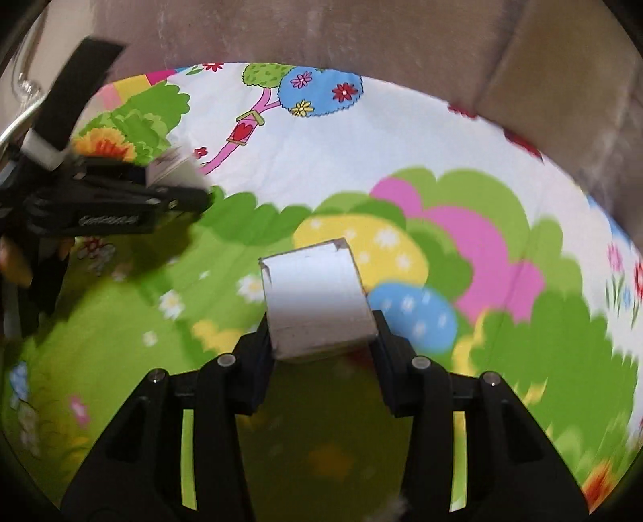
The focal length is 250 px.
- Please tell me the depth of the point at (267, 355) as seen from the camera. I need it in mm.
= 83
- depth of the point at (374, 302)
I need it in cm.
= 12.2
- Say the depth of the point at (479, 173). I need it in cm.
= 14.2
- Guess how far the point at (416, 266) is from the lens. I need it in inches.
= 5.2
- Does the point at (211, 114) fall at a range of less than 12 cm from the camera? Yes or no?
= no
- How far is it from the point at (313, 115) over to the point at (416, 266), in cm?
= 15.2
